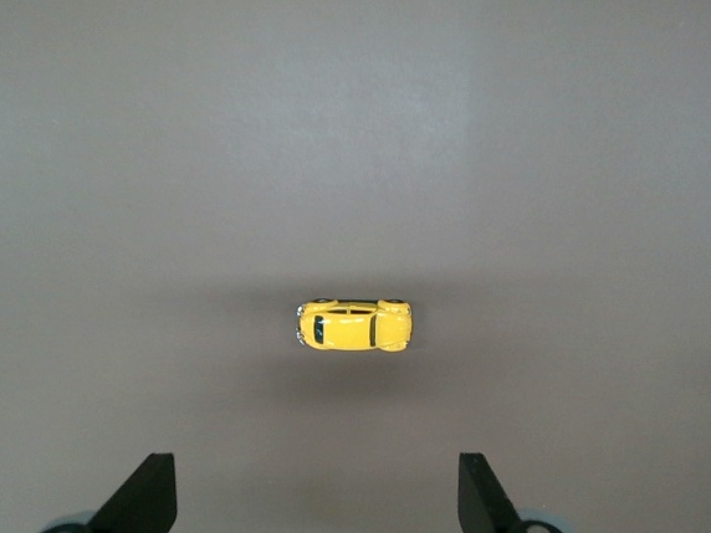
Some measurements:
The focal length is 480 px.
Question: What is the direct line distance between the point at x=485, y=339 and the point at x=583, y=425 (centimetres)?
Answer: Around 13.9 cm.

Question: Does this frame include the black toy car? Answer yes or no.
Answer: No.

Question: how far away is the car from the camera in this shot
(Unit: centimetres)
Answer: 43.8 cm or so.

Question: In this picture, how far from the camera is the point at x=410, y=480 (centimetres)?
Answer: Maybe 49.4 cm.

